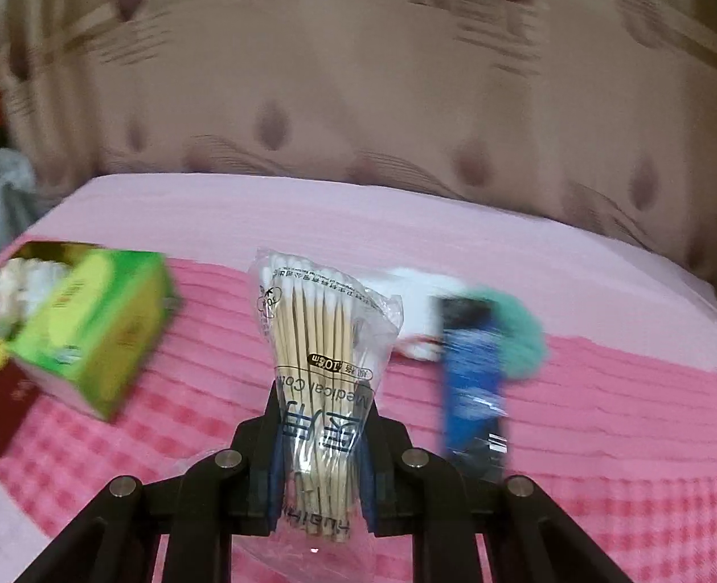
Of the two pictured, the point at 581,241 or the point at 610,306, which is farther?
the point at 581,241

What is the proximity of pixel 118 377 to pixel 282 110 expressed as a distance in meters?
0.374

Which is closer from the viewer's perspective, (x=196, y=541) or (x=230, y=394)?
(x=196, y=541)

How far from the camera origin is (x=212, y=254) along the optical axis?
0.350 meters

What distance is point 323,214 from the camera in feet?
1.338

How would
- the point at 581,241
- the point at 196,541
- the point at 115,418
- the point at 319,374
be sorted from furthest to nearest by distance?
1. the point at 581,241
2. the point at 115,418
3. the point at 319,374
4. the point at 196,541

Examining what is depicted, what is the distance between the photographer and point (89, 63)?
1.277ft

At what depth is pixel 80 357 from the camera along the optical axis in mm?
170

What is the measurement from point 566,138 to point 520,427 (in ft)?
1.092

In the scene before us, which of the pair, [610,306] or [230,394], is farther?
[610,306]

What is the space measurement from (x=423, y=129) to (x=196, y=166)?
36.4 centimetres

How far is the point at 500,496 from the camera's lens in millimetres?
68

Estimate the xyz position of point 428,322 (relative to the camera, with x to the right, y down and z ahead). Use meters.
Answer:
(0.052, 0.022, 0.256)

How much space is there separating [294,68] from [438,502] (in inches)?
17.97

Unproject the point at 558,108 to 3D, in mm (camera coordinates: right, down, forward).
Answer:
(238, -210, 318)

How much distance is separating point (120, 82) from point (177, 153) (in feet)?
0.583

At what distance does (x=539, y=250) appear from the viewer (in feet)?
1.220

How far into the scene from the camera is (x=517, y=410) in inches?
8.95

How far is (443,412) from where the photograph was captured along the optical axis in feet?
0.721

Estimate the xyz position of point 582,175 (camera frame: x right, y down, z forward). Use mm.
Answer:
(294, -149, 370)

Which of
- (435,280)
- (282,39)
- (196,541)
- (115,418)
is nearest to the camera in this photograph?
(196,541)

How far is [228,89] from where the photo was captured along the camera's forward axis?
15.74 inches

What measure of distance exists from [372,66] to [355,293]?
1.160ft
